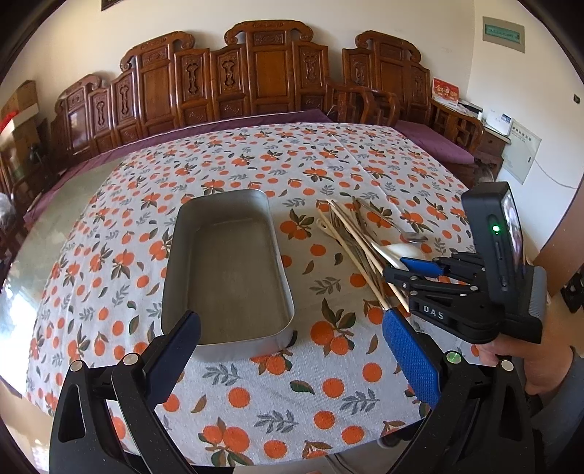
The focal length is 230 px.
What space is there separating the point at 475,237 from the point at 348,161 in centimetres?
41.8

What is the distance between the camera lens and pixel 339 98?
3.147 feet

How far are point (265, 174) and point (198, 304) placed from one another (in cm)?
29.3

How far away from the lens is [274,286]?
10.25 inches

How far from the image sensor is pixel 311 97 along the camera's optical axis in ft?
3.725

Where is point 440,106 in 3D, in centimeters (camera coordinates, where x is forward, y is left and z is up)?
(106.5, -103.3, 98.6)

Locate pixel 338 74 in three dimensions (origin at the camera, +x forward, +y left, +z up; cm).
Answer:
(108.8, -29.9, 110.7)

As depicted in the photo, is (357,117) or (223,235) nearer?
(223,235)

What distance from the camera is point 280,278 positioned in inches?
10.44

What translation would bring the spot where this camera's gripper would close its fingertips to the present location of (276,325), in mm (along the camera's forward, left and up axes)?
(97, 16, -48)

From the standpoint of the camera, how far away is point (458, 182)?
18.14 inches

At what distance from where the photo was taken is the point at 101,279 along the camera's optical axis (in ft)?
0.836

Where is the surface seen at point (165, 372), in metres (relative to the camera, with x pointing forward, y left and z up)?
(0.070, 0.051, -0.050)

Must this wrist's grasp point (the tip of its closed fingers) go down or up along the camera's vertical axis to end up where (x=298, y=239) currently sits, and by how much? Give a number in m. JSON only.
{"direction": "up", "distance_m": 0.046}

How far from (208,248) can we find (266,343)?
0.173 metres

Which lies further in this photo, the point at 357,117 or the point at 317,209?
the point at 357,117

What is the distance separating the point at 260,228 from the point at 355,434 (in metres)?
0.284

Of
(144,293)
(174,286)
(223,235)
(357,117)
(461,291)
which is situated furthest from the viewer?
(357,117)

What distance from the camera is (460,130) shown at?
3.182 feet

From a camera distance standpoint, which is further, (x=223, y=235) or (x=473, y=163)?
(x=473, y=163)

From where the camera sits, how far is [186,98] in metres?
1.008

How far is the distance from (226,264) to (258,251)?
46 millimetres

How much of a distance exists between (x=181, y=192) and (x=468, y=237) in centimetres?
55.9

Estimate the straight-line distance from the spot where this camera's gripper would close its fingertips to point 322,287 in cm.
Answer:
13.5

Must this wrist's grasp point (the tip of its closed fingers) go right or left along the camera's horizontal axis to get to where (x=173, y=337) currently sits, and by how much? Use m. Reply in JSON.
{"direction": "left", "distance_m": 0.052}

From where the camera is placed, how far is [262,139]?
56.9cm

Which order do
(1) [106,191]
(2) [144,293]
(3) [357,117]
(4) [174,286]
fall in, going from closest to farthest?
1. (4) [174,286]
2. (2) [144,293]
3. (1) [106,191]
4. (3) [357,117]
